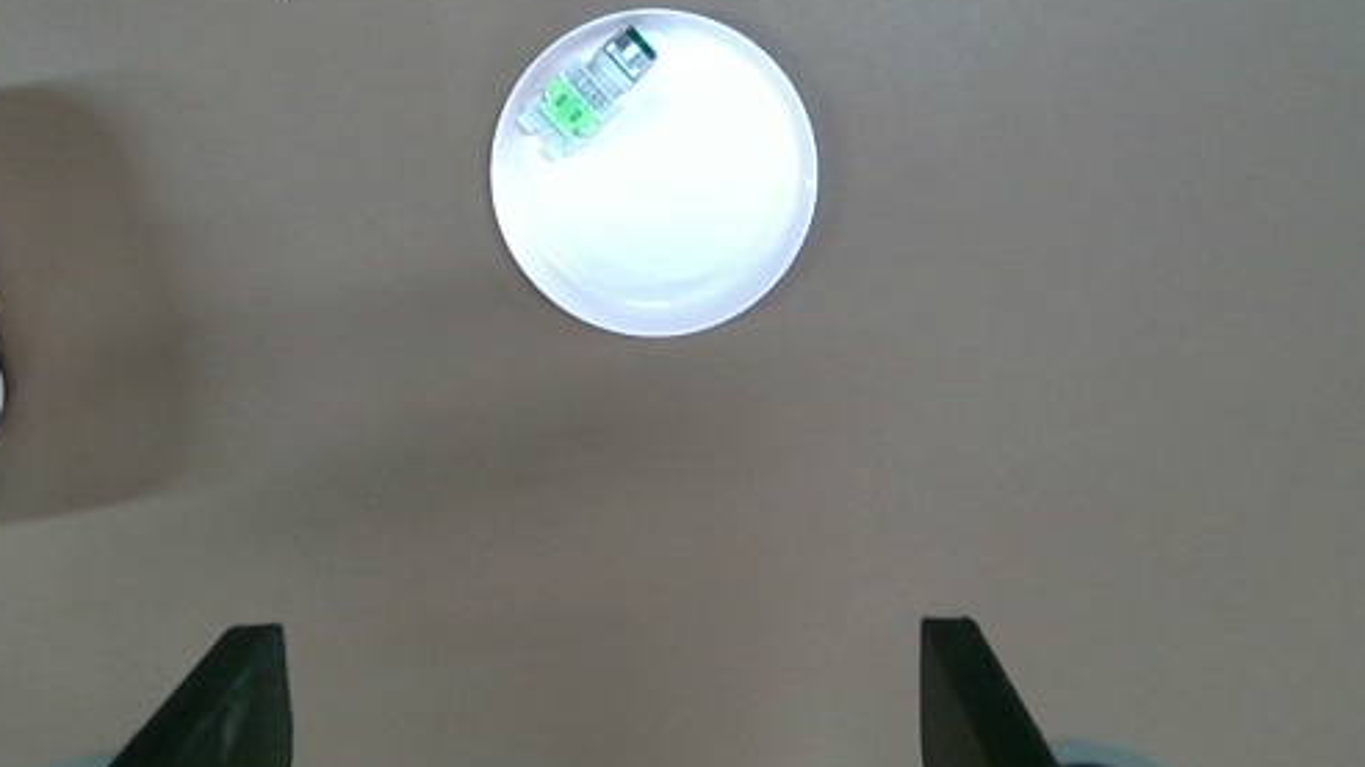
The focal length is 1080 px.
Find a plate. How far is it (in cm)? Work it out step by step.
Position in the image: (660, 231)
Edges: (538, 56), (769, 287)
Apparent span = √((769 − 538)² + (287 − 56)²) = 327 px
Real span ≈ 18.5 cm
Depth = focal length × real span / apparent span = 1080 × 18.5 / 327 = 61.1 cm
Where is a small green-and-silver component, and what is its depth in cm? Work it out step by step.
Position in the image: (580, 95)
Edges: (541, 137), (643, 36)
Apparent span = √((643 − 541)² + (137 − 36)²) = 144 px
Real span ≈ 8.0 cm
Depth = focal length × real span / apparent span = 1080 × 8.0 / 144 = 60.0 cm
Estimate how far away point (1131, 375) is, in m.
0.627
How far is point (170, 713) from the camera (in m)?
0.124
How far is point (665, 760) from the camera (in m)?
0.668
